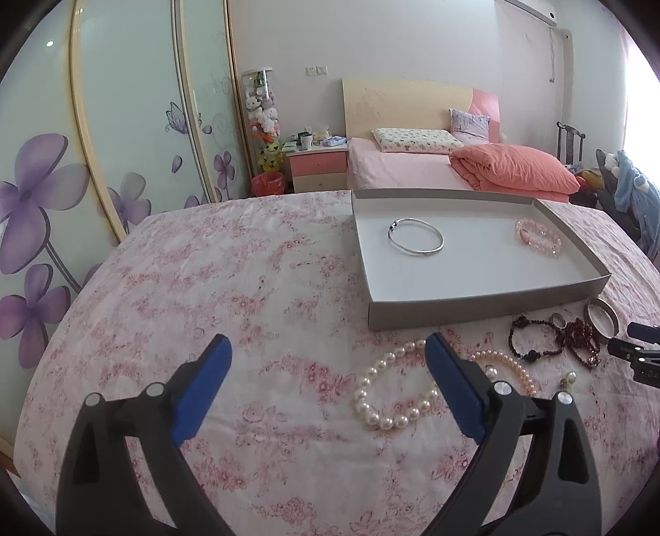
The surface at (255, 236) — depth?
It's roughly 328 millimetres from the lens.
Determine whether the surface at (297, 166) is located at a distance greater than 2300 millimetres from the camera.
No.
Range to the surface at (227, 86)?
1500 millimetres, roughly.
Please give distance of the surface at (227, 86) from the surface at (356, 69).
Roughly 1058 millimetres in a straight line.
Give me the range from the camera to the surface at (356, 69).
Somewhere near 1612 millimetres.
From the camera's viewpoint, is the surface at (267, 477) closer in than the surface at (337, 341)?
Yes.
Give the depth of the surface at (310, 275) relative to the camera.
260 millimetres, roughly.
